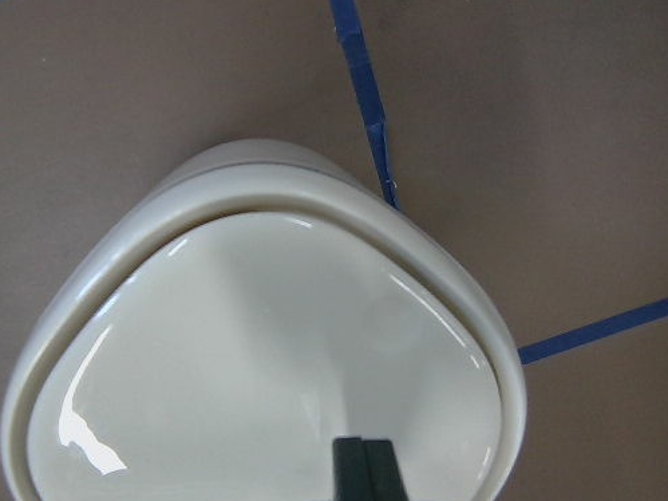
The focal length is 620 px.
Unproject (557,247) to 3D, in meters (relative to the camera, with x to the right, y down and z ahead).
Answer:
(0.110, -0.002, 0.306)

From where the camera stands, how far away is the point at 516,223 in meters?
0.300

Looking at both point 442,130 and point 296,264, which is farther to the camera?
point 442,130

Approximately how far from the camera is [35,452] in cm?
15.4

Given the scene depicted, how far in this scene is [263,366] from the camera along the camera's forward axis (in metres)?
0.154

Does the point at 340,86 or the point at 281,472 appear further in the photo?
the point at 340,86

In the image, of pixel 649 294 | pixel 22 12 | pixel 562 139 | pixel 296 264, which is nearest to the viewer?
pixel 296 264

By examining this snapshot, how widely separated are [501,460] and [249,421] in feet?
0.232

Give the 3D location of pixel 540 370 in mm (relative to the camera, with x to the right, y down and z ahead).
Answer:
(107, 62, 324)

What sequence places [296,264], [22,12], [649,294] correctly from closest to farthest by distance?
[296,264], [22,12], [649,294]

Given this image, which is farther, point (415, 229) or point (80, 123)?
point (80, 123)

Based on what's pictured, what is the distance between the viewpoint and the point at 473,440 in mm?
168

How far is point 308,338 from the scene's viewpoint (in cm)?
15.3

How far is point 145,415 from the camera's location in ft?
0.504

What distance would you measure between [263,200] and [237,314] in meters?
0.028

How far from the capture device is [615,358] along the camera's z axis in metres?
0.328

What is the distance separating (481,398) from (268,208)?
0.248ft

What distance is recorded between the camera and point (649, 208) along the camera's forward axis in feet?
1.003

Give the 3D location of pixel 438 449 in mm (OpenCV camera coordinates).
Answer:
(28, 53, 167)

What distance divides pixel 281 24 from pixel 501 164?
4.64 inches

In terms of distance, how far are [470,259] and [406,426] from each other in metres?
0.152

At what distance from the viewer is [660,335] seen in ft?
1.074

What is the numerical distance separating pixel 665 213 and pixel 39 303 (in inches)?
11.94
